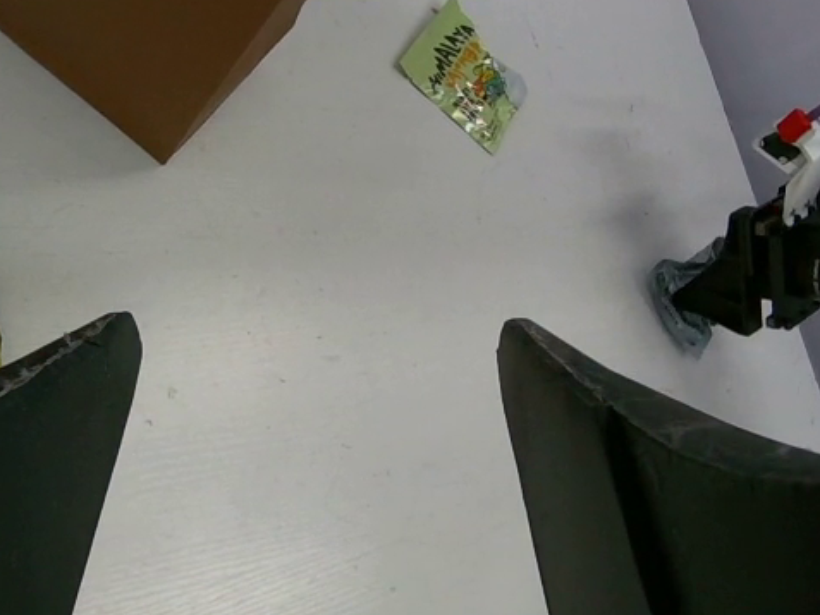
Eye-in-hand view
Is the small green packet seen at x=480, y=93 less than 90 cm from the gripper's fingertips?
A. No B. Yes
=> B.
